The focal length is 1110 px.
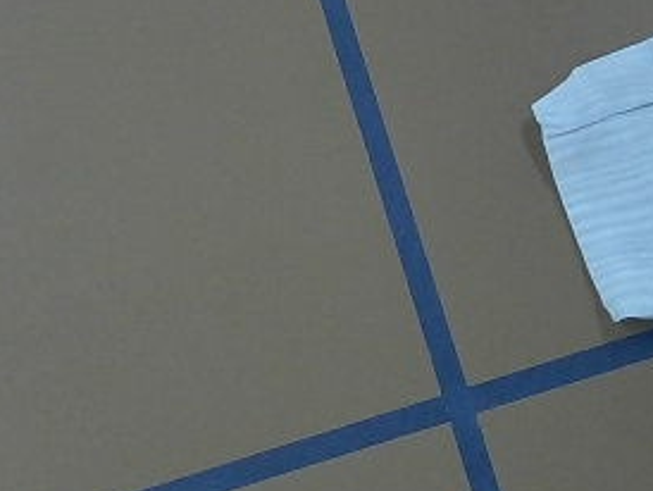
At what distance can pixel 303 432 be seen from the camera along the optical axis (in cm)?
41.5

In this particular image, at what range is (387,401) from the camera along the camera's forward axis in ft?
1.35

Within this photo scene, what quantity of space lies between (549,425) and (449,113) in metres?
0.12

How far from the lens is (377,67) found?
0.44 meters

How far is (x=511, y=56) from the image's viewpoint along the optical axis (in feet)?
1.40

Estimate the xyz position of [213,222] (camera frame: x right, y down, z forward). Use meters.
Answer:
(-0.044, -0.009, 0.435)

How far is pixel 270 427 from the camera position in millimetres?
417

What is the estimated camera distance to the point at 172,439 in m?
0.42

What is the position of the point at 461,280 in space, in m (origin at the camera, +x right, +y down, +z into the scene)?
(0.051, 0.013, 0.415)

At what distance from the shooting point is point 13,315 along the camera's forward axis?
44.2 cm

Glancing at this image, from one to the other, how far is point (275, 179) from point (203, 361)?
0.07 meters

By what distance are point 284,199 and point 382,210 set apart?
39 mm

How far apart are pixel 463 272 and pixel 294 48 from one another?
0.372 ft

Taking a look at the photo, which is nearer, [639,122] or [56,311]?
[639,122]

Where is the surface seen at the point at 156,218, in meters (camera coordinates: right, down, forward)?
(-0.066, -0.011, 0.439)

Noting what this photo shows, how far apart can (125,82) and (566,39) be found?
0.18 meters

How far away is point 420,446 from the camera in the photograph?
1.335ft

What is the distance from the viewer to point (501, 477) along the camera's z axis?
0.40 metres

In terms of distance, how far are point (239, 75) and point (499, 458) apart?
0.18 metres
